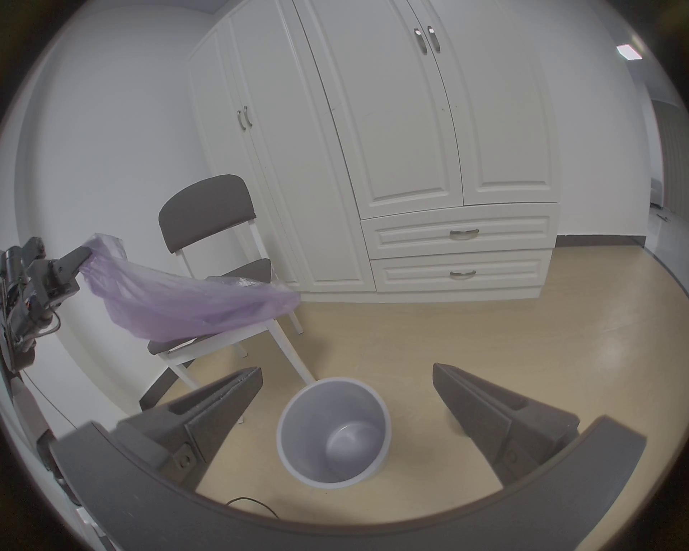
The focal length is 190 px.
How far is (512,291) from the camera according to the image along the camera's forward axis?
2.151 feet

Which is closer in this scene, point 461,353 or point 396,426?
point 396,426

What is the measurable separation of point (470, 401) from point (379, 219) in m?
0.71

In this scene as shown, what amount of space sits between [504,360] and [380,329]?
0.51 meters

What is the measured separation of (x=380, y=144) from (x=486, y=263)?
60.8cm

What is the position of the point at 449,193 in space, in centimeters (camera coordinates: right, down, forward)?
(36.7, -28.8, 56.9)

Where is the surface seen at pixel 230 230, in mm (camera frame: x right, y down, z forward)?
(-760, -306, 1103)

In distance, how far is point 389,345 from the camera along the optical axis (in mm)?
710

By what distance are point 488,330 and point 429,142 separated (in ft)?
2.37

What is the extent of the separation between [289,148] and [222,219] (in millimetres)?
395

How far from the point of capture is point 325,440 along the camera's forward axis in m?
0.42

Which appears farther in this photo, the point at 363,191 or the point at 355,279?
the point at 355,279

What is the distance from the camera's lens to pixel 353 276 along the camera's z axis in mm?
909

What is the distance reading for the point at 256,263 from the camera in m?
0.65

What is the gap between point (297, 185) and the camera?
747mm

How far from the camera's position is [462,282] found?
28.51 inches

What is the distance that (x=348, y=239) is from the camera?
0.81 meters

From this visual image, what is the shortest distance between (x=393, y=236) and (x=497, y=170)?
45.9 cm

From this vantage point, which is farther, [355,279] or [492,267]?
[355,279]

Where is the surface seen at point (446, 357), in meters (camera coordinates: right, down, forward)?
(0.361, 0.289, 0.583)

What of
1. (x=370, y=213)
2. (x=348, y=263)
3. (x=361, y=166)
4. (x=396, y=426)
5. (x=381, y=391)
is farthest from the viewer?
(x=348, y=263)

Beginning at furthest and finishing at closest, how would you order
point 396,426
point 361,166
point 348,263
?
point 348,263, point 361,166, point 396,426

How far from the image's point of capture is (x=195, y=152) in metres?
0.80
